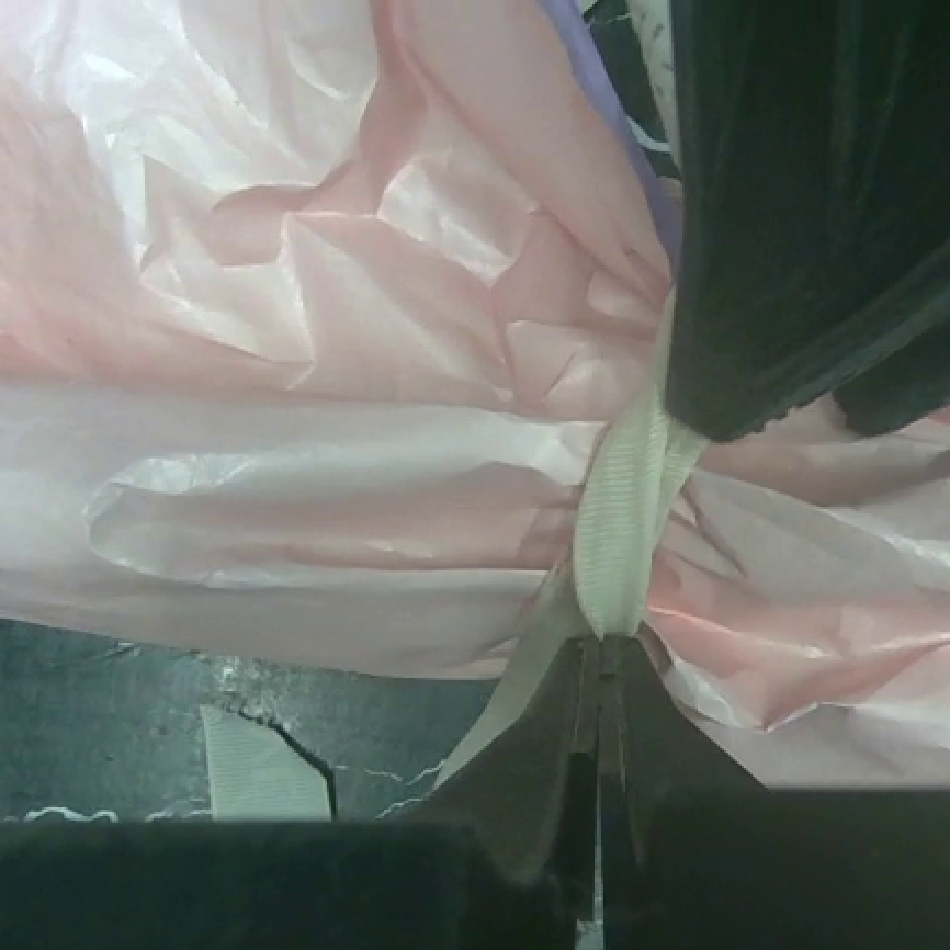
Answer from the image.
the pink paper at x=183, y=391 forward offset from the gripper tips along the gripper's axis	4 cm
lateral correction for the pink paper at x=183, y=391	7 cm to the left
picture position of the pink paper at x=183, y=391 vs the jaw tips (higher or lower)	higher
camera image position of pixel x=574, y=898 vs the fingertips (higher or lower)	lower
